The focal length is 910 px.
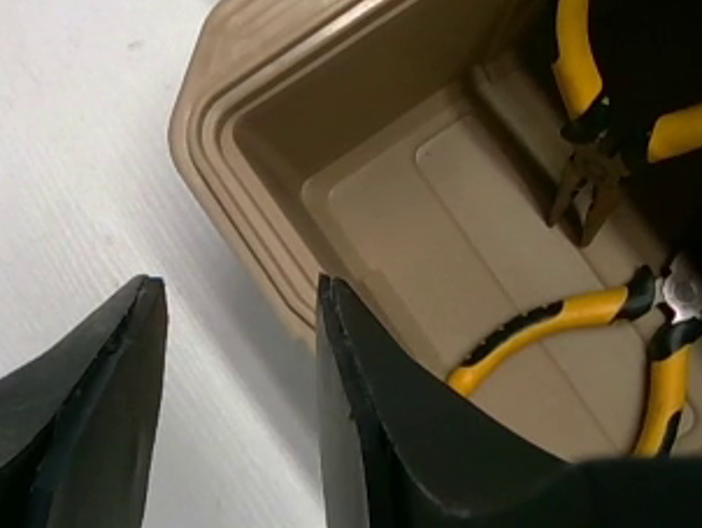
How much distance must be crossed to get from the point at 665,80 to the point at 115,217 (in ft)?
0.820

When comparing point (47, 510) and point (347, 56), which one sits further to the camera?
point (347, 56)

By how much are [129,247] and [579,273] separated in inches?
7.86

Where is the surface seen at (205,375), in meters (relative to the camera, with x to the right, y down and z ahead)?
(-0.065, 0.049, 0.407)

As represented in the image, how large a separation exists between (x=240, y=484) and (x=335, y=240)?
0.115m

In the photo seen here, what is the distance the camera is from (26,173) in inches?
16.21

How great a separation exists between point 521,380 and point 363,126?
0.424 ft

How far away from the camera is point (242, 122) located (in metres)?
0.252

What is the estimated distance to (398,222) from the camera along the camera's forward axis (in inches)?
15.90

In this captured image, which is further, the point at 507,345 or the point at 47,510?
the point at 507,345

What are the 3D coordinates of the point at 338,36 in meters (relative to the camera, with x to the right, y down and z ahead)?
(-0.004, -0.061, 0.242)

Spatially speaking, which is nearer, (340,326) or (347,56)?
(340,326)

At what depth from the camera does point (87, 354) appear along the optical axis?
106mm

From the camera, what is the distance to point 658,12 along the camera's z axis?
395 millimetres

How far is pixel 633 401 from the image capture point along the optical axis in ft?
1.312

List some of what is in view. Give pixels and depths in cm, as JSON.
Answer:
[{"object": "tan toolbox", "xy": [301, 70], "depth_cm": 24.8}]

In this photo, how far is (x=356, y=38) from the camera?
24.9cm

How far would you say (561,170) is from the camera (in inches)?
15.77
